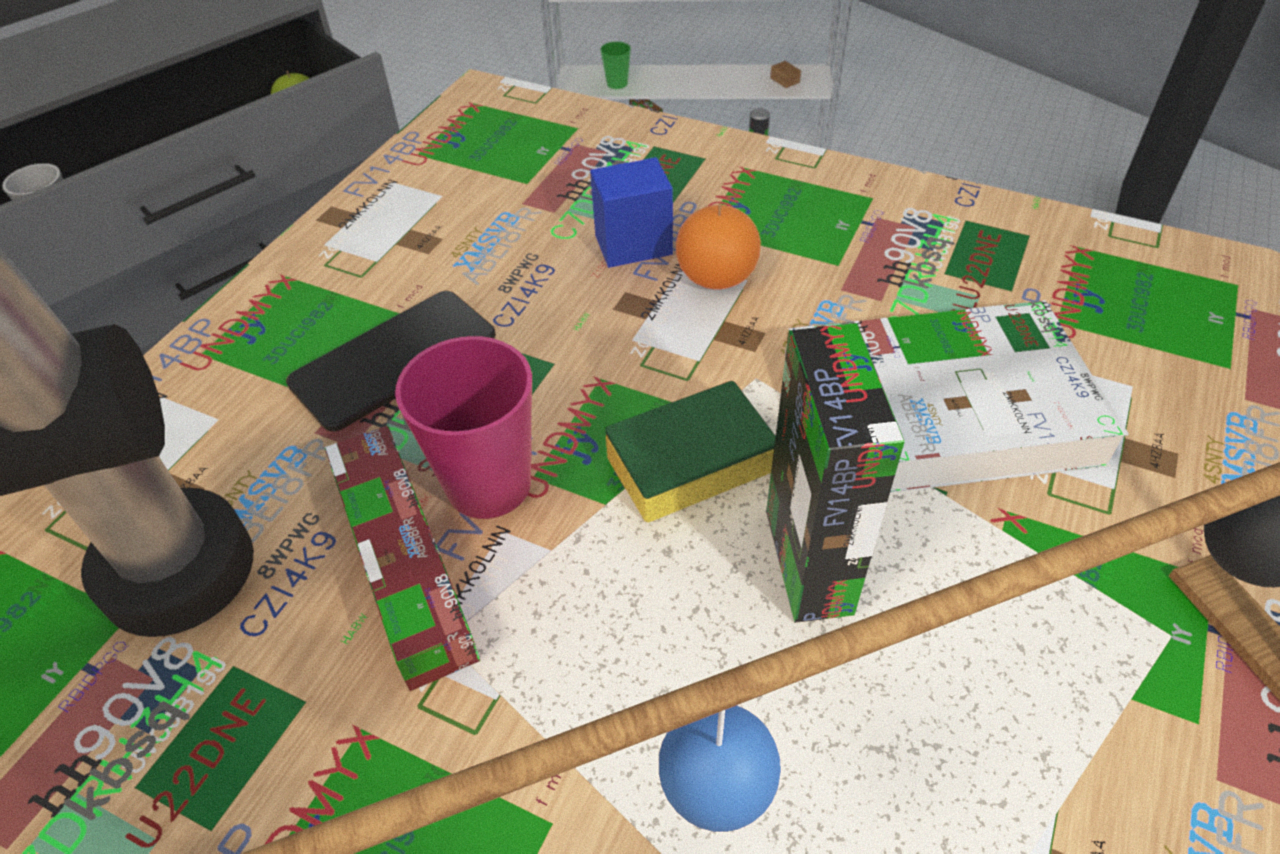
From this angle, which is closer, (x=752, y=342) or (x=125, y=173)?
(x=752, y=342)

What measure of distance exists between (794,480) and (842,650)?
0.276 m

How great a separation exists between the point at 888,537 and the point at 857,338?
17.6 centimetres

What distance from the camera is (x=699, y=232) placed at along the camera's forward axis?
29.47 inches

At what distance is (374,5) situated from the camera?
3.233 m

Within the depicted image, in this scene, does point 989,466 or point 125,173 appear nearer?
point 989,466

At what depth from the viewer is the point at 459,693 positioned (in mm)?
560

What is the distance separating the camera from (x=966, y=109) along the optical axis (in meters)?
2.692

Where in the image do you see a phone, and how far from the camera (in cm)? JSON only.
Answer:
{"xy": [380, 360], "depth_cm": 73.6}

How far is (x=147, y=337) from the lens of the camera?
4.645 ft

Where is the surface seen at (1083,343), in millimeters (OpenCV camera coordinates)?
(350, -66, 737)

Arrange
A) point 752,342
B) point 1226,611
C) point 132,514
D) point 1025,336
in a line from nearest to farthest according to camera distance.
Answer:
point 132,514 → point 1226,611 → point 1025,336 → point 752,342

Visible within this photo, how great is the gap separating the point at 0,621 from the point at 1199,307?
90.8 cm

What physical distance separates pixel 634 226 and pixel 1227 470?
47.9cm

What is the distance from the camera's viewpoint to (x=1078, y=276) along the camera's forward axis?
0.790 meters

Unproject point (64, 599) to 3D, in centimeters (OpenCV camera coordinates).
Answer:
(-37.6, 11.3, 61.0)

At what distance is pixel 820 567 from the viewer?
536 mm

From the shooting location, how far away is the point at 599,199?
2.550 feet
